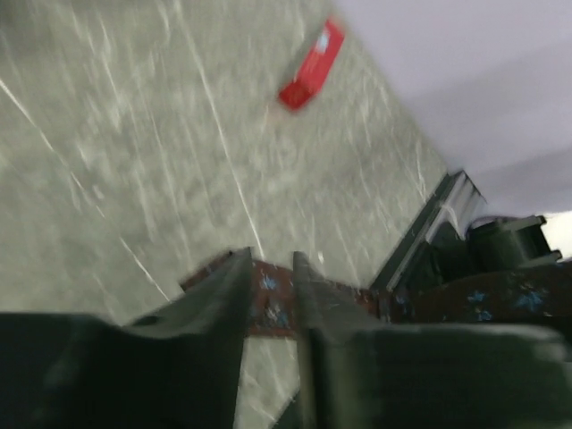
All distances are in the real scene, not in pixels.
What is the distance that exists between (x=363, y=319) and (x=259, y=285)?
270 mm

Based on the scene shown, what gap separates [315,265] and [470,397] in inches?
15.03

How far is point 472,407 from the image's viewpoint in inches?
1.14

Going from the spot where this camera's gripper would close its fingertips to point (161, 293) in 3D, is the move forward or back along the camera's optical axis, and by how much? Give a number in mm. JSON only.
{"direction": "forward", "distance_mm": 147}

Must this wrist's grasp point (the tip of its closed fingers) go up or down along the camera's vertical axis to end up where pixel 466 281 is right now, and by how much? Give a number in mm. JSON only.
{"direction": "down", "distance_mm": 35}

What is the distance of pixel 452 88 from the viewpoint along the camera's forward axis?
2.221 ft

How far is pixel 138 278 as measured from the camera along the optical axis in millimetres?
290

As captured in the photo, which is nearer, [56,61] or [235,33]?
[56,61]

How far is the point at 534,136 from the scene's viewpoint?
25.23 inches

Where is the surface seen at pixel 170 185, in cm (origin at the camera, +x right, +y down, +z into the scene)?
(-11.1, -3.0, 33.8)

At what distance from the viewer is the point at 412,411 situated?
0.094 ft

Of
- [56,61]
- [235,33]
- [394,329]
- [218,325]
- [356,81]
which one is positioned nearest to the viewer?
[394,329]

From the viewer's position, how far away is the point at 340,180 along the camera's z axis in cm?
49.3

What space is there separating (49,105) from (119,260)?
149 mm

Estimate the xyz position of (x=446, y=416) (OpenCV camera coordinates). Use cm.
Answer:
(1.3, 1.7, 2.9)

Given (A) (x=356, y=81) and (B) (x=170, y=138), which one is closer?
(B) (x=170, y=138)

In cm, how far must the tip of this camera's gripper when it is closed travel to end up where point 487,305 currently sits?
20.2

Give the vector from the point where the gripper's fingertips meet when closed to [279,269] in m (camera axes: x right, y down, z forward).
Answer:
(0.000, 0.038, 0.220)

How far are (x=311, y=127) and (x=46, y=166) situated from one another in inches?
12.94

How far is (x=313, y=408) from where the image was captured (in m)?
0.069

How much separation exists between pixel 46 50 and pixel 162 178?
15.3cm

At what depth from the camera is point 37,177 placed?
273 millimetres

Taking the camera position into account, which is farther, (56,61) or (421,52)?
(421,52)

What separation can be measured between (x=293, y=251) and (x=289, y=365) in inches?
4.71

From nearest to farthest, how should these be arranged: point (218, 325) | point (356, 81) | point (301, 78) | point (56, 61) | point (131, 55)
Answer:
1. point (218, 325)
2. point (56, 61)
3. point (131, 55)
4. point (301, 78)
5. point (356, 81)

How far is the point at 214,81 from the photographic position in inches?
16.54

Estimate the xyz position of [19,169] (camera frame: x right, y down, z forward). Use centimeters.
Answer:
(-20.6, -3.7, 26.8)
